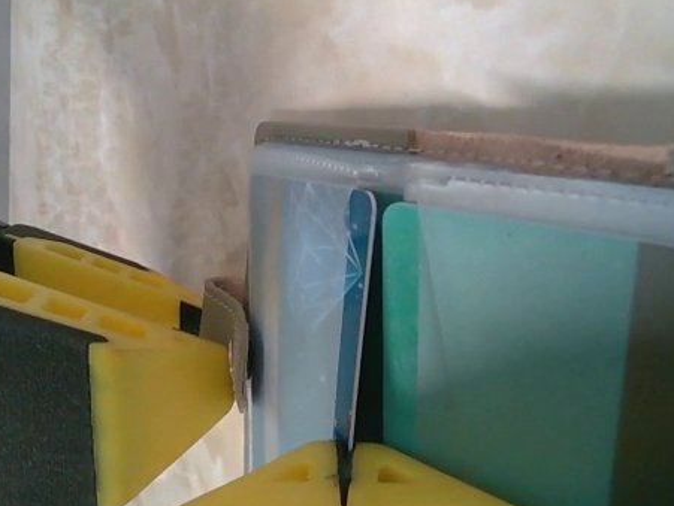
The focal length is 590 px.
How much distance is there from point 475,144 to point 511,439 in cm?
4.5

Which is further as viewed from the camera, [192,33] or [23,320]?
[192,33]

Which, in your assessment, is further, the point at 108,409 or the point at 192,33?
the point at 192,33

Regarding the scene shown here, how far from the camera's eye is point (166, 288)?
0.545 feet

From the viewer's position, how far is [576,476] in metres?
0.066

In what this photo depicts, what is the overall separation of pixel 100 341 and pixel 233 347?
0.032m

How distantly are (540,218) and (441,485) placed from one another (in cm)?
3.6

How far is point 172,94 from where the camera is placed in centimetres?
19.0

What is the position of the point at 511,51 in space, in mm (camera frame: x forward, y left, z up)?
(86, -26, 30)

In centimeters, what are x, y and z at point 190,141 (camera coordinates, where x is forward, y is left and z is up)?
(18.2, 4.5, 3.5)

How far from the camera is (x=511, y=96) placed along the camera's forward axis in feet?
0.283

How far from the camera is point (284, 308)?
11.7 centimetres

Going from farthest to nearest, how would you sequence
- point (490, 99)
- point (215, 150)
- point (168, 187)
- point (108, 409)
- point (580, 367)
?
point (168, 187), point (215, 150), point (108, 409), point (490, 99), point (580, 367)

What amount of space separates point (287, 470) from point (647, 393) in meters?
0.046

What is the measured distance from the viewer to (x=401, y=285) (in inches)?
3.39

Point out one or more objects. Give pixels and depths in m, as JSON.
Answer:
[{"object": "teal card", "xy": [522, 367], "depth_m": 0.070}, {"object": "blue credit card", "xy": [353, 323], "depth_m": 0.097}]

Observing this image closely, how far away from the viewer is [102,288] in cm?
15.7

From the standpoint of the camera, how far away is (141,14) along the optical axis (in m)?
0.209
